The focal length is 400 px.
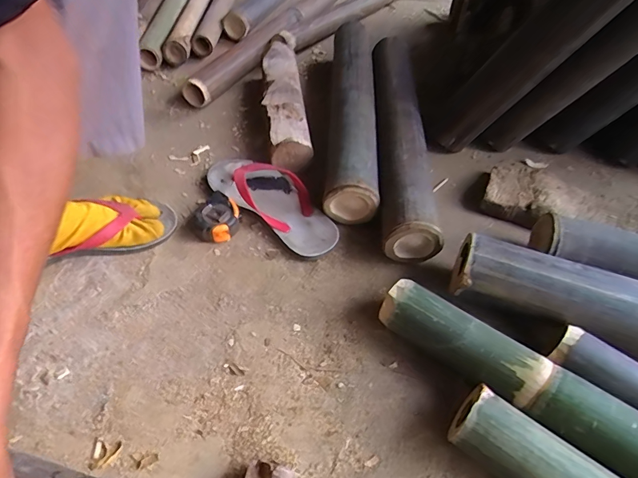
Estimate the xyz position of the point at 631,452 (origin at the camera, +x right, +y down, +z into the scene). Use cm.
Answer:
(26.6, 18.2, 34.5)

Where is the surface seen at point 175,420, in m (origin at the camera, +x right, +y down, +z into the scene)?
(-0.148, 0.187, 0.416)

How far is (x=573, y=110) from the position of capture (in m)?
0.546

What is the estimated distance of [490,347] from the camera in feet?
1.325

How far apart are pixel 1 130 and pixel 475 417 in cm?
41.3

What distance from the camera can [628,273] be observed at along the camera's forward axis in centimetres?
44.7

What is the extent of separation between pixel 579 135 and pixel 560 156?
0.047m

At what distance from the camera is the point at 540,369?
1.254 ft

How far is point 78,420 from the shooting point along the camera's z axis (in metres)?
0.411

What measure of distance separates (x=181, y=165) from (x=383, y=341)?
0.432m

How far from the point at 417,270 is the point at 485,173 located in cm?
21.4

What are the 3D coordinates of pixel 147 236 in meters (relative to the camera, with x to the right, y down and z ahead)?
(-0.228, -0.003, 0.539)

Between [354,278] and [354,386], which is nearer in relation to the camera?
[354,386]

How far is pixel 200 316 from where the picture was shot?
496 millimetres

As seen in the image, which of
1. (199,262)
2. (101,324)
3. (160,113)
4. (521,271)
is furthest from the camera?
(160,113)

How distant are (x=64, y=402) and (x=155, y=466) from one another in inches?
4.80

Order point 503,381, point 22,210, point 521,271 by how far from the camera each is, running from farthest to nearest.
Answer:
point 521,271 > point 503,381 > point 22,210

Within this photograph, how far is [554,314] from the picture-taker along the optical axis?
43.8 cm

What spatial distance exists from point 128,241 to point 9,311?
31.2 cm

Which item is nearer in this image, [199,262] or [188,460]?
[188,460]

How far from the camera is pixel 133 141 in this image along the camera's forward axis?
0.489 meters

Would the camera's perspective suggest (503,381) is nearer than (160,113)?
Yes

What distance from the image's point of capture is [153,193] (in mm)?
621
